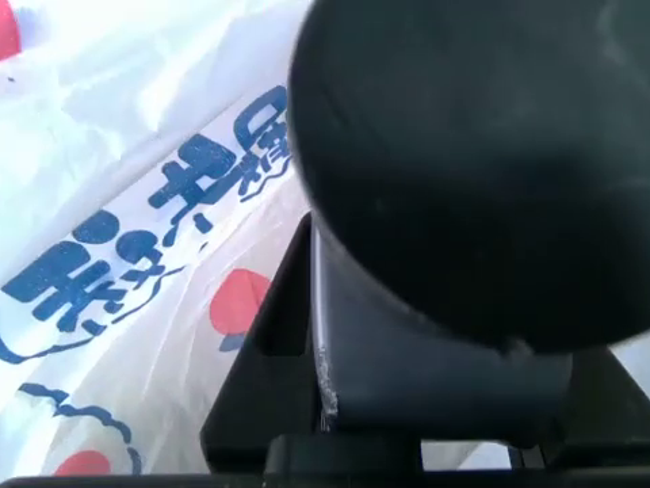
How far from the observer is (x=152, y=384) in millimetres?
156

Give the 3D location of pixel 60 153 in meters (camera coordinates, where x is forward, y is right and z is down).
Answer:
(0.088, -0.050, -0.017)

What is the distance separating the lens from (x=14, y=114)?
81 millimetres

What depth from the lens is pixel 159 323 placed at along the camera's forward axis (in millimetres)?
155

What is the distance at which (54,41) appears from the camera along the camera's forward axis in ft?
0.262

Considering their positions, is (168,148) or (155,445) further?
(155,445)

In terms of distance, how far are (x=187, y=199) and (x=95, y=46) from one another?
0.039 meters

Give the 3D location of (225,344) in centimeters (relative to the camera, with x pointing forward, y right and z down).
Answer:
(16.4, -3.6, 3.7)

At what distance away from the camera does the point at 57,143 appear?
0.285 feet

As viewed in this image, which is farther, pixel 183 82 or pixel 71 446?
pixel 71 446

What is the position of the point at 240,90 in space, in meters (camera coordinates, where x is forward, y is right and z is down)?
(0.106, -0.020, -0.037)

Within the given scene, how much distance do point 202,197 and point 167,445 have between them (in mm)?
94

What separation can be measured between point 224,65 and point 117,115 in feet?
0.084

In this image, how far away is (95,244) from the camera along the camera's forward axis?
104 millimetres

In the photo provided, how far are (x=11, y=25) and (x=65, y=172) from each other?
0.085ft

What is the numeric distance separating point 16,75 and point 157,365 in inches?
4.16

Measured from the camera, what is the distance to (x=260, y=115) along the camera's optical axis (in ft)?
0.377

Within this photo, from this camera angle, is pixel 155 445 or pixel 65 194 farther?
pixel 155 445

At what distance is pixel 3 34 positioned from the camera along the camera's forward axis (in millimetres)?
75

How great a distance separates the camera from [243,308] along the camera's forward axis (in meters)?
0.165
